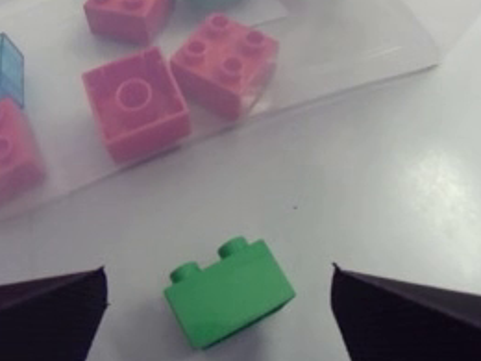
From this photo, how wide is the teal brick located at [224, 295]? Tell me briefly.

Measured across, the teal brick located at [224, 295] comes to 1.9 cm.

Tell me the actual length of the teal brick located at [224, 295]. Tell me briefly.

The longest visible dimension of the teal brick located at [224, 295] is 3.1 cm.

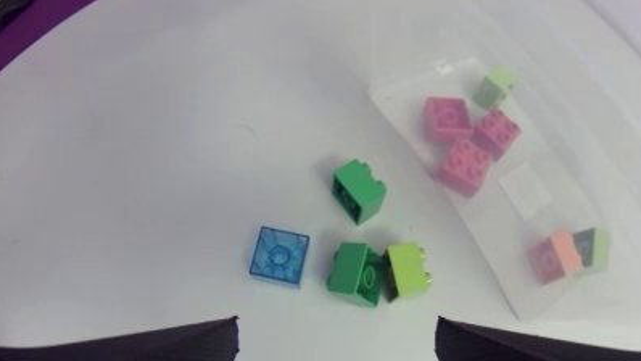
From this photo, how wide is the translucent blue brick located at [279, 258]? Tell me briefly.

Measured across, the translucent blue brick located at [279, 258] comes to 3.2 cm.

